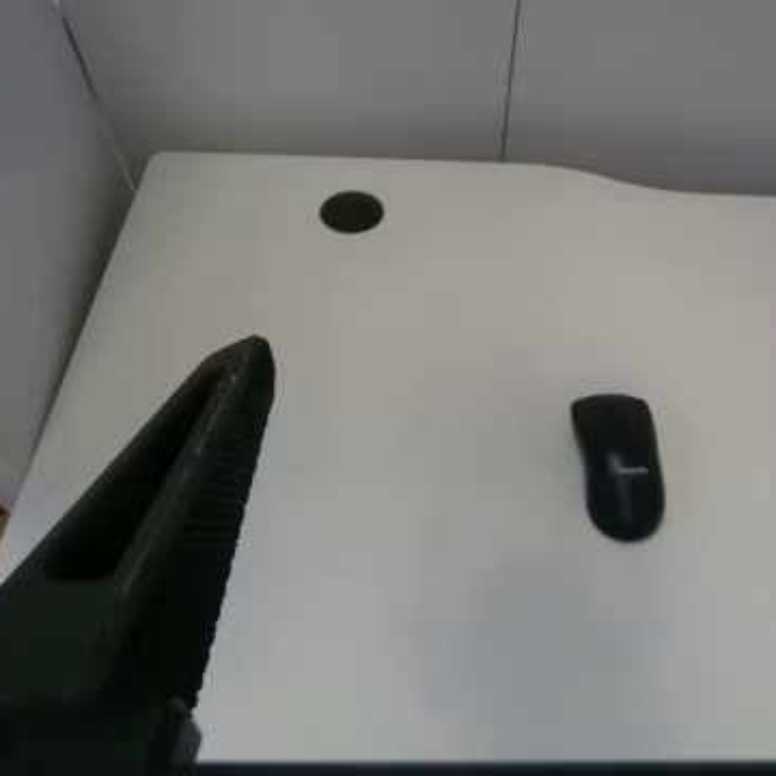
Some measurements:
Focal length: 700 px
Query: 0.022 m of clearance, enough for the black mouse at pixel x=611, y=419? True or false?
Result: False.
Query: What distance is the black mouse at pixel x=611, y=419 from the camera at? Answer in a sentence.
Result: In this image, the depth of the black mouse at pixel x=611, y=419 is roughly 0.490 m.
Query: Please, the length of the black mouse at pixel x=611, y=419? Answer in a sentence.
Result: The true length of the black mouse at pixel x=611, y=419, not its pixel size, is 0.103 m.
